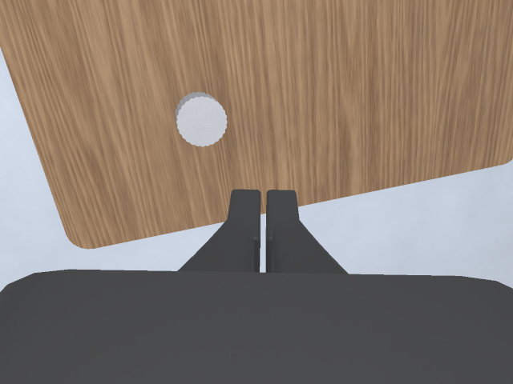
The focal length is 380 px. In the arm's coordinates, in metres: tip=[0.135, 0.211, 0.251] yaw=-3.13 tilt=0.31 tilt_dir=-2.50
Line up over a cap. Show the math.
Cap: at (200, 119)
Going straight down, the gripper lands at: (203, 115)
Error right in the picture ≈ -0.002 m
Error up in the picture ≈ -0.003 m
Picture right, in the arm's axes = (cos(yaw), sin(yaw)) = (cos(-3.13), sin(-3.13)) = (-1.000, -0.012)
Picture up, in the arm's axes = (-sin(yaw), cos(yaw)) = (0.012, -1.000)
Move = error right × picture right + error up × picture up = -0.002 × (-1.000, -0.012) + (-0.003) × (0.012, -1.000) = (0.002, 0.003) m
New position = tip + move = (0.135, 0.211) + (0.002, 0.003) = (0.137, 0.214) m
Length of the move = √(0.002² + 0.003²) = 0.004 m
Lined up before moving (within 0.02 m)? 0.004 < 0.02, so yes
